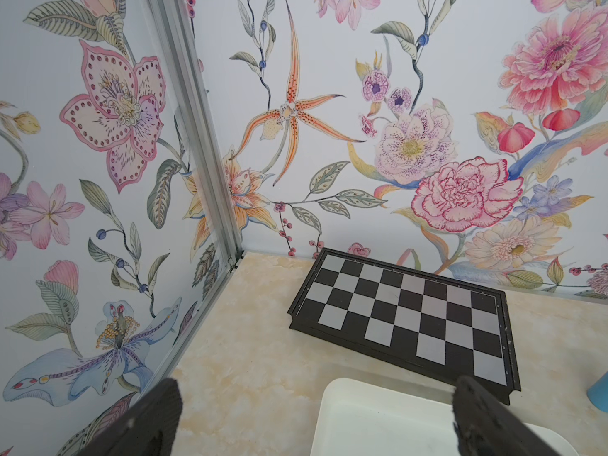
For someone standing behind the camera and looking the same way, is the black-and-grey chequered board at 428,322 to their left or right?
right
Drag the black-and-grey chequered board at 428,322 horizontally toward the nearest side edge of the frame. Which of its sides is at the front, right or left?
right
